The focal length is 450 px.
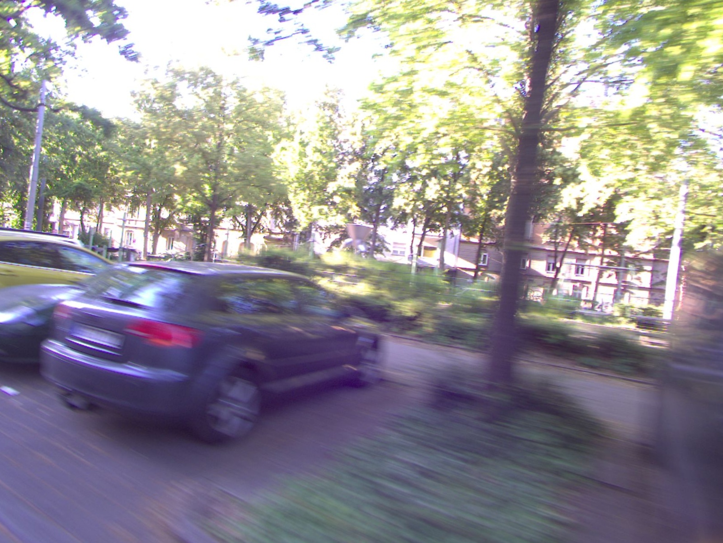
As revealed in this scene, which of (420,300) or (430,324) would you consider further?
(420,300)

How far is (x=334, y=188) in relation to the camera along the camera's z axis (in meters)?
35.3

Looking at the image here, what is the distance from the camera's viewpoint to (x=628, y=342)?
28.1 ft

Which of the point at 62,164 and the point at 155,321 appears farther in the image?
the point at 62,164

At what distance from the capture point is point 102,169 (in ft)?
118

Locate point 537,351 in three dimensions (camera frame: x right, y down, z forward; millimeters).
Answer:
(3560, 1574, 9144)

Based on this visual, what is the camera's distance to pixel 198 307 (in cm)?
329

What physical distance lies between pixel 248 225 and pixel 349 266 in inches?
1469

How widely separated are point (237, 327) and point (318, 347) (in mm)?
1270

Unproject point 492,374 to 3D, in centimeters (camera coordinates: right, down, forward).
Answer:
(123, 94, 425)

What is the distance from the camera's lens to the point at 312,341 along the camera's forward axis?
4512mm

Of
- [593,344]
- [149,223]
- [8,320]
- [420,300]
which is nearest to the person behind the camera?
[8,320]

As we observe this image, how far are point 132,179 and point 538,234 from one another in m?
19.4

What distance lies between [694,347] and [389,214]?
34.8m

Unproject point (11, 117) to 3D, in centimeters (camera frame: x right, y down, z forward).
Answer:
(-1554, -655, 1940)

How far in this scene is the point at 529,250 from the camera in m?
4.23

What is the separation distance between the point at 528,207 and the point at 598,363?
571cm

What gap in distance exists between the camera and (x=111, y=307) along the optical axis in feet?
10.8

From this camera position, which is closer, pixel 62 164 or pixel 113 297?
pixel 113 297

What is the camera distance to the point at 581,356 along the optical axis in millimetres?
8832

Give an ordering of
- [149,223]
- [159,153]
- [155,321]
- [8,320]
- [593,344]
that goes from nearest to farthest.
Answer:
[155,321] → [8,320] → [593,344] → [159,153] → [149,223]

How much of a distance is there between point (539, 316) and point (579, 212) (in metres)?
31.4

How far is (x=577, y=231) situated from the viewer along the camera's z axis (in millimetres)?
37449
